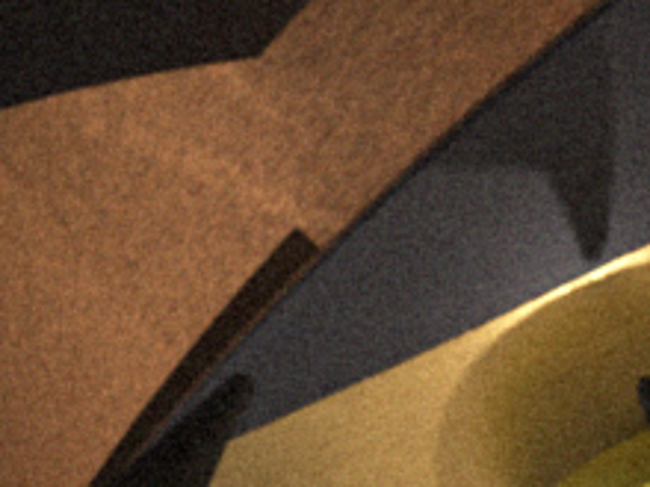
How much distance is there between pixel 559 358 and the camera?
0.163 meters

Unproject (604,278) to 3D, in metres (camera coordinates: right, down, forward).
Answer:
(0.086, 0.011, 0.149)

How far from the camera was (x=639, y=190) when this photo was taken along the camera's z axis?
0.136 metres

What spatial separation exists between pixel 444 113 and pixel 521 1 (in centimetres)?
28.0

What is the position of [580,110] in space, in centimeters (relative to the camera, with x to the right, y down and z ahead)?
(7.0, -3.9, 13.4)

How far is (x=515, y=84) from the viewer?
13.7cm

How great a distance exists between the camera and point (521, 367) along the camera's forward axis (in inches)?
6.60

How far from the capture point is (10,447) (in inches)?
79.32

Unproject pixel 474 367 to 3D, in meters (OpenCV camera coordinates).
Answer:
(0.050, 0.043, 0.172)

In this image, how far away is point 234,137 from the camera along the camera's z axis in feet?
3.926

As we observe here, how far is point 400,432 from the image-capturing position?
19.1 cm

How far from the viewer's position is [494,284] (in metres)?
0.160

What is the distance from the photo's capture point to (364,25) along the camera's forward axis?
103.0cm
